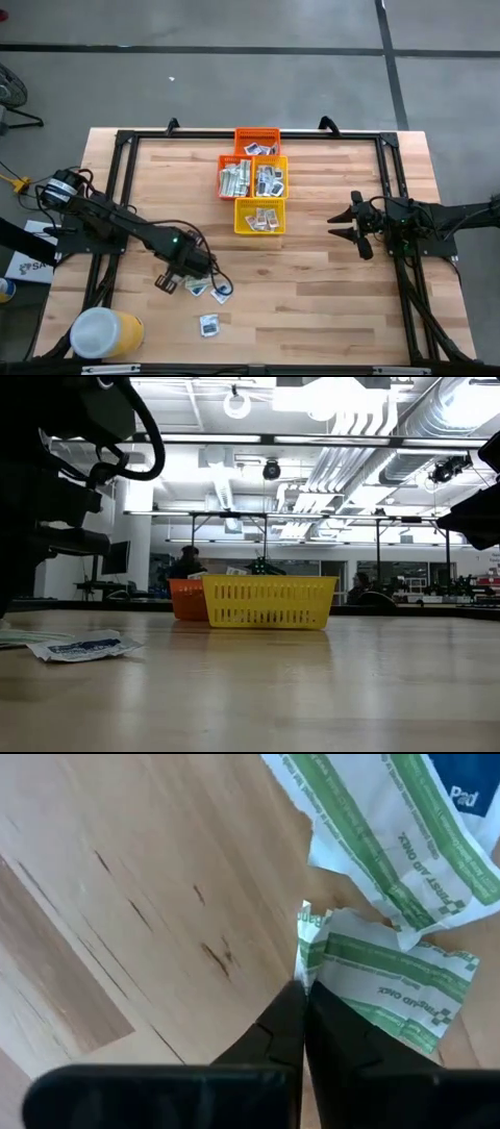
How far is the green-and-white packet @ 396,988 from where the picture was taken in centimetres? Digits only.
10.7

How much distance separates the camera from the spot at pixel 495,854 in centimetres? Digits only.
9.2

What's the camera depth reading for the spot at pixel 137,961 in centimetres? Digits only.
10.6

Let me check the distance from the spot at pixel 495,854 to the green-and-white packet @ 396,988. In centimetres, please. Digits only.
4.9

What's the camera depth reading for the spot at pixel 285,780 in centimetres? Digits only.
8.7

How far into the scene is the spot at pixel 360,775, counting from the camera in centimetres? Digits only.
8.6

